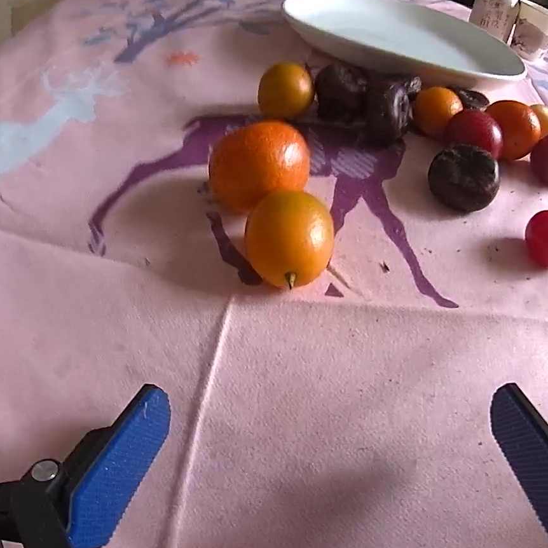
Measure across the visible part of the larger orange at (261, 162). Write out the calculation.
Real size: about 4.7 cm
Opposite edges: (208, 186), (306, 143)
Size in the image = sqrt((306 - 208)^2 + (186 - 143)^2) = 107 px
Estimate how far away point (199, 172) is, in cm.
19.7
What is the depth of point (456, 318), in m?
0.160
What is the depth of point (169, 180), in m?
0.190
